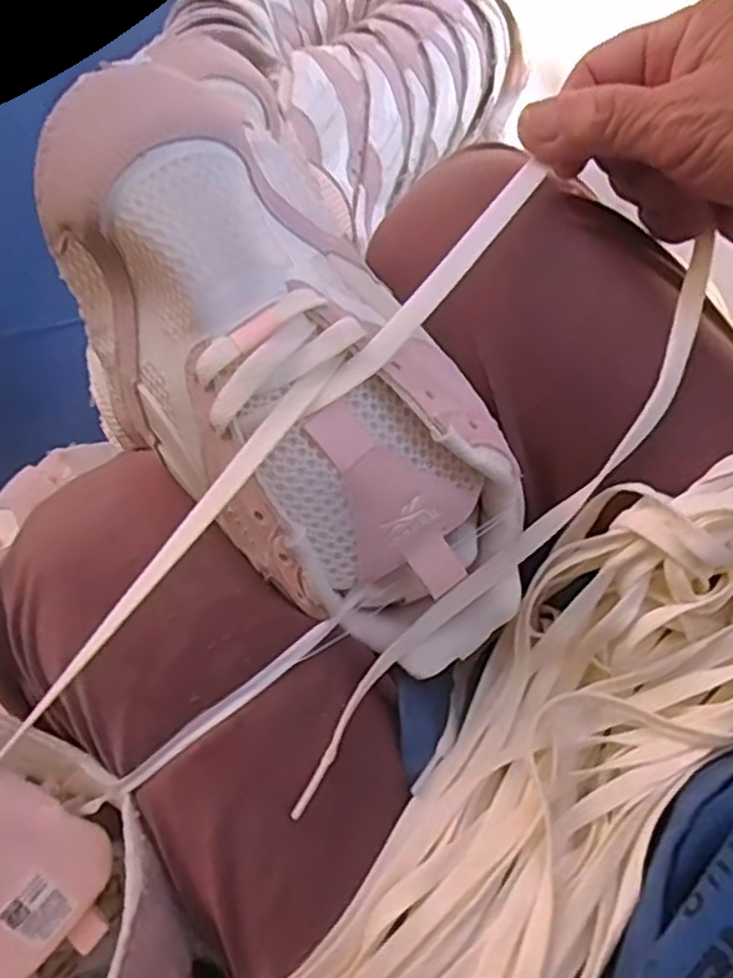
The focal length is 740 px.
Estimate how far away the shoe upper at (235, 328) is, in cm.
25.6
